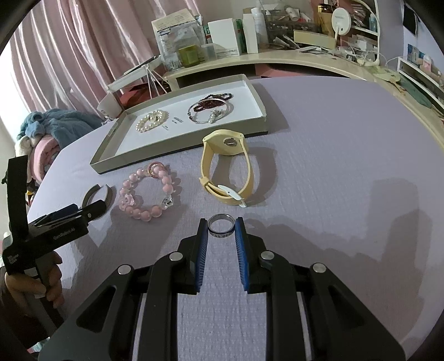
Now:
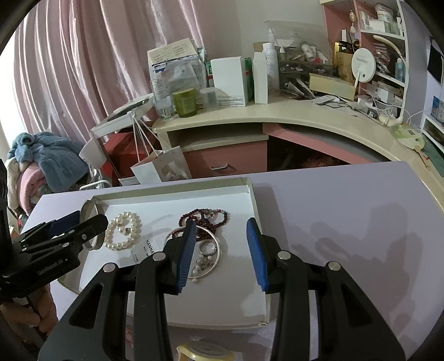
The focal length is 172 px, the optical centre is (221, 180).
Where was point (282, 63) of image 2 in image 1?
[269, 23]
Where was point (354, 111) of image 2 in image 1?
[334, 56]
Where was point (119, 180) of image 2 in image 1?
hidden
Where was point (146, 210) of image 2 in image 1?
[171, 107]
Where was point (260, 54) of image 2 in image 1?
[248, 15]
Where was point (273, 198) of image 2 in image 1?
[263, 87]
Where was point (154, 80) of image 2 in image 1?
[162, 41]
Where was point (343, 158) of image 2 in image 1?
hidden
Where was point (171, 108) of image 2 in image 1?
[177, 62]
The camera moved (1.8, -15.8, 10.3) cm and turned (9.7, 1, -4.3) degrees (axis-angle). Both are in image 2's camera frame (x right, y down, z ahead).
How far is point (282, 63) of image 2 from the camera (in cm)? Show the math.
Same point in image 1: (269, 23)
Lens distortion: too large to triangulate
Estimated depth ≈ 61.3 cm
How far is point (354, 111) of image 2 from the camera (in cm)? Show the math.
Same point in image 1: (334, 56)
Lens distortion: too large to triangulate
Estimated depth ≈ 48.1 cm
